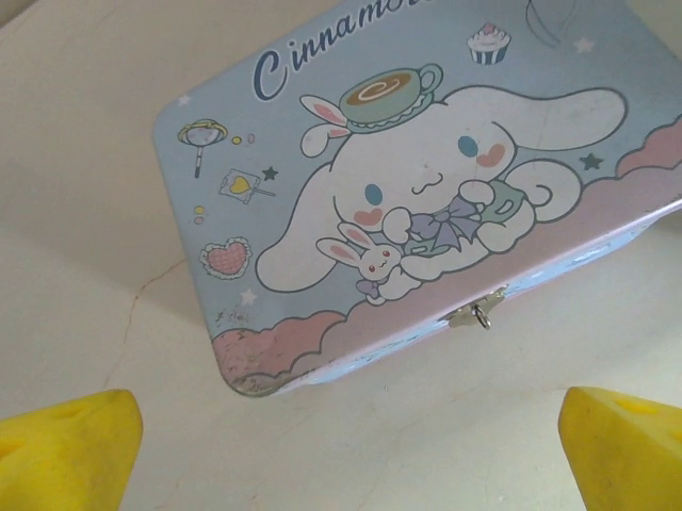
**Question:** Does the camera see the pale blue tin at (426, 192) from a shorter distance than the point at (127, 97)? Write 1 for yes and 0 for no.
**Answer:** 1

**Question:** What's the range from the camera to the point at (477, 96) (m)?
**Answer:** 0.140 metres.

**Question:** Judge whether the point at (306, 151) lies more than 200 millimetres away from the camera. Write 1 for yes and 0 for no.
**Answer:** 0

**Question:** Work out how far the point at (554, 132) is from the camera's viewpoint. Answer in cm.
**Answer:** 13.0 centimetres.

